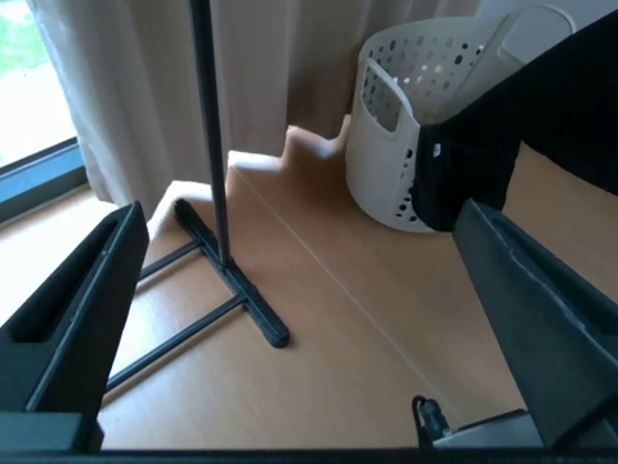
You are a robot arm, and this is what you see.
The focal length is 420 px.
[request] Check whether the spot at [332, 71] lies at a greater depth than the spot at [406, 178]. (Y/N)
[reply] Y
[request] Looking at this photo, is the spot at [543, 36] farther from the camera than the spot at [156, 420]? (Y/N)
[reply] Y
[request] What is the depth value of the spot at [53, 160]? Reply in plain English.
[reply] Looks like 90.9 centimeters.
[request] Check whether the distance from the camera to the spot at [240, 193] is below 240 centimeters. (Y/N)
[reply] Y
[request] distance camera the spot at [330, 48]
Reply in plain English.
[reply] About 88.7 centimeters from the camera.
